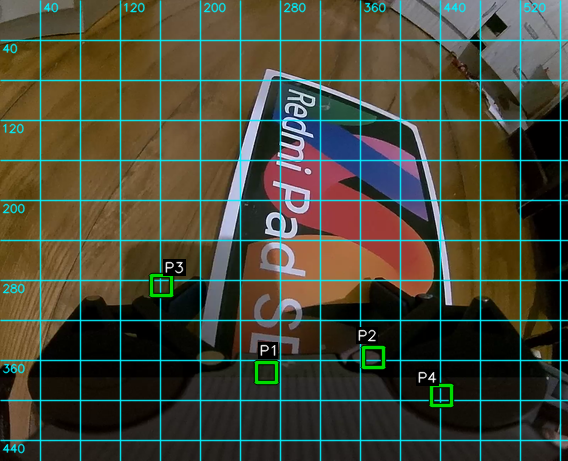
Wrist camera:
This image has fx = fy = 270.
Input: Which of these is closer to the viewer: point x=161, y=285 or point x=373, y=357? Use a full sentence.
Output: Of point x=161, y=285 and point x=373, y=357, the camera is closer to point x=373, y=357.
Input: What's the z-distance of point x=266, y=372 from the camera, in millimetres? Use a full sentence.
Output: Looking through the camera, point x=266, y=372 is about 57 mm away.
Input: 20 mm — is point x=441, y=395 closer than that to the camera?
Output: No.
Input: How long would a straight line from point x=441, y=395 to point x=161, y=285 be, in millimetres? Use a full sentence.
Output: The direct distance between point x=441, y=395 and point x=161, y=285 works out to 161 mm.
